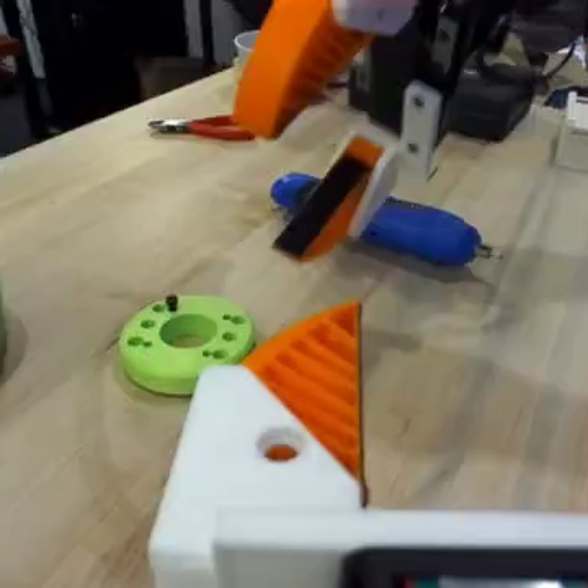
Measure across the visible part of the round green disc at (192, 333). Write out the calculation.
Actual size ~ 8.9 cm
Edge pixels: (128, 377), (235, 305)
Apparent size = sqrt((235 - 128)**2 + (377 - 305)**2) = 129 px
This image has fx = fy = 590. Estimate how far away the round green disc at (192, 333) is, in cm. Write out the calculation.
Distance = focal length * actual size / apparent size = 590 * 8.9 / 129 = 40.7 cm
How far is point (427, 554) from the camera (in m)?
0.10
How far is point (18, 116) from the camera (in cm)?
308.1
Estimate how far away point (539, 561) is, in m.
0.10
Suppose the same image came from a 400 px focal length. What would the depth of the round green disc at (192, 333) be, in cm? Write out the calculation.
Distance = focal length * actual size / apparent size = 400 * 8.9 / 129 = 27.6 cm
